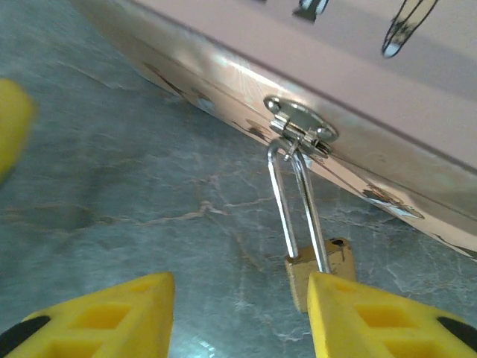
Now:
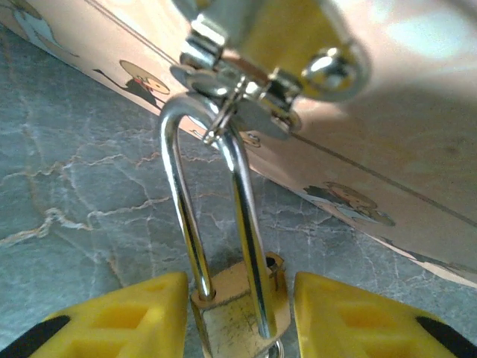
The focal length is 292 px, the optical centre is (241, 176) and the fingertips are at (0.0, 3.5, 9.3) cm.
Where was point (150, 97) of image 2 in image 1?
[261, 135]
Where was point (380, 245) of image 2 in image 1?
[442, 245]
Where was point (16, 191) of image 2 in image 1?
[188, 190]
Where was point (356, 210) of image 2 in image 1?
[398, 207]
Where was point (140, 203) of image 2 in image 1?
[254, 200]
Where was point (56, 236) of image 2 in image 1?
[207, 217]
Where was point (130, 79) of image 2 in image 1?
[251, 127]
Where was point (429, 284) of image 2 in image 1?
out of view
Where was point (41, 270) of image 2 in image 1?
[199, 235]
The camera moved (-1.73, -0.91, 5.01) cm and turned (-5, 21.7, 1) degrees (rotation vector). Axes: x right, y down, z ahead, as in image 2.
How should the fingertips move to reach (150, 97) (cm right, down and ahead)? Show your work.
Same point in image 1: (261, 135)
Lens distortion: small
Without the rotation = (261, 135) rotated by (5, -21.7, -1) degrees = (146, 106)
Disparity in y = 106 − 97 = 9 px, too small to triangulate
Depth by eye ≈ 8.1 cm
Right of the camera = (x − centre x) × depth ÷ focal length = (150 − 241) × 8.1 ÷ 292 = -2.5 cm
Down from the camera = (y − centre y) × depth ÷ focal length = (97 − 176) × 8.1 ÷ 292 = -2.2 cm
Offset = (right, down, depth) − fingertips = (-2.5, -2.2, 8.1) − (0.0, 3.5, 9.3) = (-2.5, -5.7, -1.2) cm
Is that point where the fingertips would close? no
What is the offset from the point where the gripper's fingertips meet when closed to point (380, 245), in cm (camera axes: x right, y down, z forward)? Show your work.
Same point in image 1: (442, 245)
Lens distortion: small
Without the rotation = (442, 245) rotated by (5, -21.7, -1) degrees = (307, 208)
Disparity in x = 307 − 380 = -73 px
Pixels from centre = 307 − 241 = 66 px
Depth = (focal length × move right − pixels from centre × move ahead) ÷ disparity = (292 × (-1.73) − 66 × 5.01) ÷ (-73) = (-505.16 − 330.66) ÷ (-73) = -835.82 ÷ (-73) = 11.4 cm
Right of the camera = (x − centre x) × depth ÷ focal length = (380 − 241) × 11.4 ÷ 292 = 5.4 cm
Down from the camera = (y − centre y) × depth ÷ focal length = (245 − 176) × 11.4 ÷ 292 = 2.7 cm
Offset = (right, down, depth) − fingertips = (5.4, 2.7, 11.4) − (0.0, 3.5, 9.3) = (5.4, -0.8, 2.1) cm
Is that point where the fingertips would close? no
